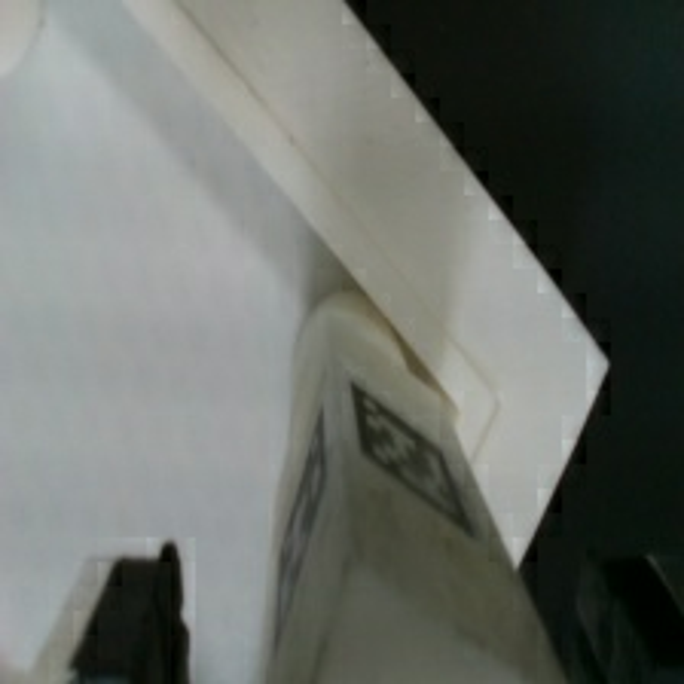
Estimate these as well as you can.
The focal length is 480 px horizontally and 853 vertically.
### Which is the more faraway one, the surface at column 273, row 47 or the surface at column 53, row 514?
surface at column 53, row 514

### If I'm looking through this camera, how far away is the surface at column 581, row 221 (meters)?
0.143

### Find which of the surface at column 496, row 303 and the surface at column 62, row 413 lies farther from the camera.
surface at column 62, row 413

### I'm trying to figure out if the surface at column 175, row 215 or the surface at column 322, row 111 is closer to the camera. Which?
surface at column 322, row 111

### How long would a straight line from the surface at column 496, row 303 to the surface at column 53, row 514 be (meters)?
0.132

